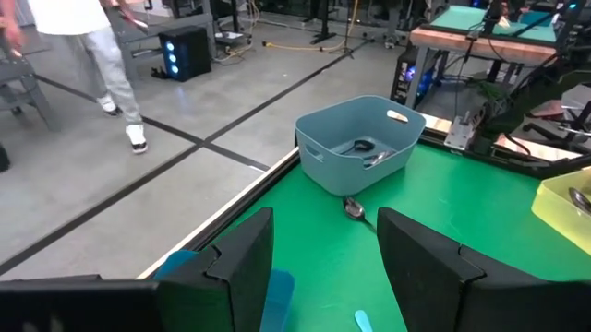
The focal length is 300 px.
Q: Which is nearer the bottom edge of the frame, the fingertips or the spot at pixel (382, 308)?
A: The spot at pixel (382, 308) is closer to the bottom edge than the fingertips.
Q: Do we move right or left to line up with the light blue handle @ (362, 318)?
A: Right, no doubt.
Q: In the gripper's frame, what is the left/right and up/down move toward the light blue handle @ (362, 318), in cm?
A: It's 7.8 cm right and 28.4 cm down in the gripper's frame.
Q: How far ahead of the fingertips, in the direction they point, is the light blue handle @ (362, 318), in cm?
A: It's 22.3 cm.
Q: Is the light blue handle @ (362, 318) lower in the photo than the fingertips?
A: Yes.
